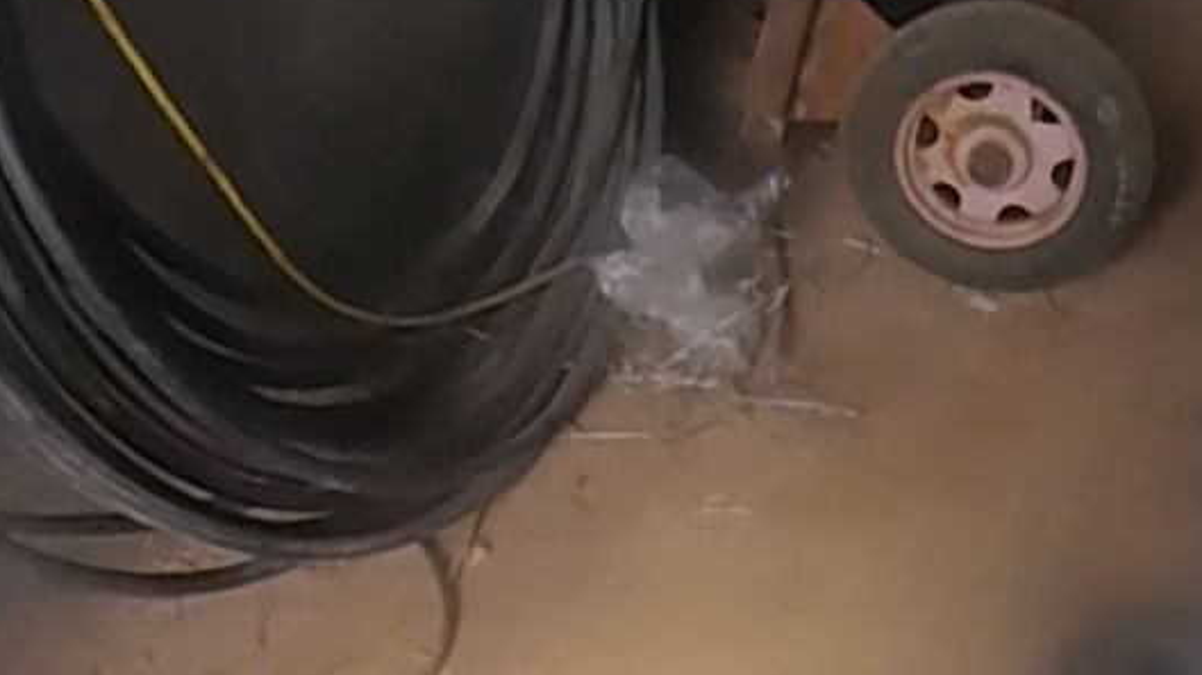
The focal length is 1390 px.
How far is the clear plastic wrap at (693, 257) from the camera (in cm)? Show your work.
Opposite edges: (673, 156), (673, 386)
Physical span ≈ 26.2 cm
Span in pixels = 386 - 156 = 230 px
Depth = focal length * physical span / span in pixels = 1390 * 26.2 / 230 = 158.3 cm
